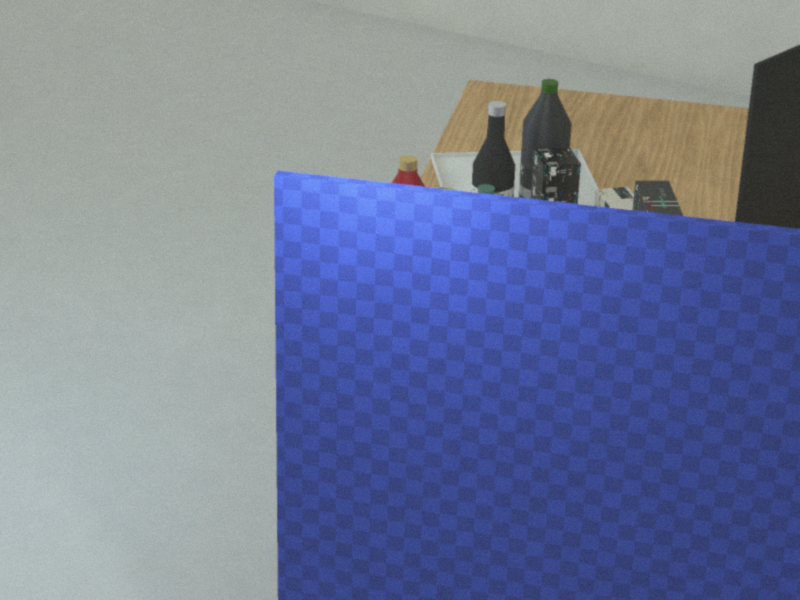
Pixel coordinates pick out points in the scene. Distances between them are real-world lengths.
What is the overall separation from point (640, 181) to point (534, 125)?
0.896 feet

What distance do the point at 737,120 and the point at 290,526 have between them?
1610 mm

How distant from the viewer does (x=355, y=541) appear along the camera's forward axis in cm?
280.6

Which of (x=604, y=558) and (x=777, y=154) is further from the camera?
(x=777, y=154)

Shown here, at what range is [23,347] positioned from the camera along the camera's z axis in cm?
437.0

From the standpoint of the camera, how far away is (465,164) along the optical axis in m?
3.70

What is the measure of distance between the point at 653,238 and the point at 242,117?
3.31 metres

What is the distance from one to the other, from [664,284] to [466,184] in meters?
1.16

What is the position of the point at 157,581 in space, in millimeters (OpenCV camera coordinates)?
(-472, 548, 3586)

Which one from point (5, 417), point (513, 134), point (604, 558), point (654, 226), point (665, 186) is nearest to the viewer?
point (654, 226)

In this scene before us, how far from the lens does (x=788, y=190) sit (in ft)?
10.49

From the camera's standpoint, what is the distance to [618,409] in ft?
8.53

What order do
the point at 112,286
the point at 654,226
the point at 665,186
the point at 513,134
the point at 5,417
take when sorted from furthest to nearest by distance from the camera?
the point at 112,286 → the point at 5,417 → the point at 513,134 → the point at 665,186 → the point at 654,226

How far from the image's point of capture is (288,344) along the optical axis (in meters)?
2.67

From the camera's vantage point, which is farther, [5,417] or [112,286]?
[112,286]

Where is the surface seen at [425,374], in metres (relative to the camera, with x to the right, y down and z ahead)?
(0.037, 0.107, 2.641)

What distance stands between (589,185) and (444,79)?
2387 mm

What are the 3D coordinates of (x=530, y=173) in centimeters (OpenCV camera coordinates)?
(23.5, -22.8, 331.9)

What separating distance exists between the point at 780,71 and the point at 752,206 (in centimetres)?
23.8

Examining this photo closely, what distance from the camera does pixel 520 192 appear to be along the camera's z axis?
336.0 centimetres

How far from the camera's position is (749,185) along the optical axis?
121.65 inches

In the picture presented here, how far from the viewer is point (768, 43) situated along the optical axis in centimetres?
577.3
